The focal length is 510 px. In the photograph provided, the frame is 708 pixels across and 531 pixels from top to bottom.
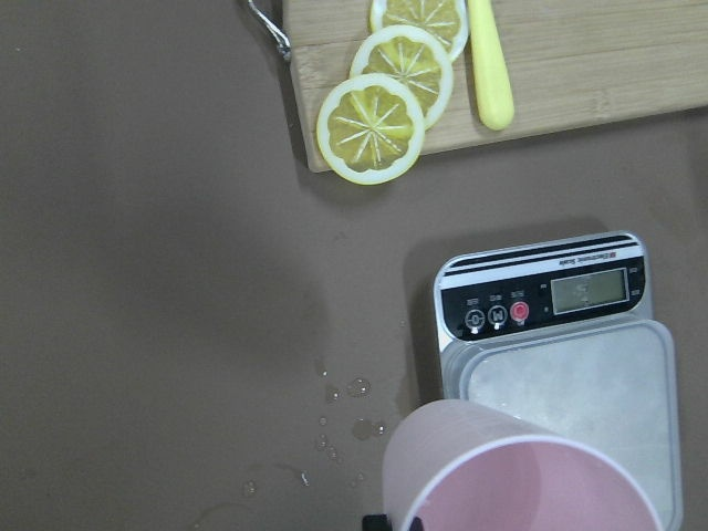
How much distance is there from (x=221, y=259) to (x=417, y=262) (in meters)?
0.115

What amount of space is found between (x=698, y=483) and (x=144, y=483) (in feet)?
1.252

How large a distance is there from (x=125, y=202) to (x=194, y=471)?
0.496 ft

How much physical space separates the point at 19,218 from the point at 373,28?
0.680 feet

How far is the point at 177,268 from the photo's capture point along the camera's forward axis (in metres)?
0.278

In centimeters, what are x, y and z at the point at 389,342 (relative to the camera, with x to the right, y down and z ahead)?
(2.1, 4.4, 30.9)

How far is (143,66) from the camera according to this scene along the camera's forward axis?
268 mm

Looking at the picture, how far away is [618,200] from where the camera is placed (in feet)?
1.131

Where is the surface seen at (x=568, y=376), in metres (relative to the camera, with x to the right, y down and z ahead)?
(0.124, 0.063, 0.298)

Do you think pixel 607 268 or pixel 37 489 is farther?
pixel 607 268

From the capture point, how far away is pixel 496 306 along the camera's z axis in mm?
302

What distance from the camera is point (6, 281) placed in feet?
0.846

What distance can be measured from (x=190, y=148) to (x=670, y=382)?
316mm

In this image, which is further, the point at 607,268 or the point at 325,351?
the point at 607,268

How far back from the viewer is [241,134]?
282mm

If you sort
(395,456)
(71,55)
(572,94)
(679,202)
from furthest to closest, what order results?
(679,202) → (572,94) → (71,55) → (395,456)

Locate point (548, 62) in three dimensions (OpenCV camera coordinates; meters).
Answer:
(0.116, -0.123, 0.308)

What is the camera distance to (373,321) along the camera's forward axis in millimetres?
306

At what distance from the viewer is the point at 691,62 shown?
0.335 metres

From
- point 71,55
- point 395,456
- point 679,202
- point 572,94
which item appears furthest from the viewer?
point 679,202

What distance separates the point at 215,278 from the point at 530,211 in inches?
7.82

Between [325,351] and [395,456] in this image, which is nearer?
[395,456]

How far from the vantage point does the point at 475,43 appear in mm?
288
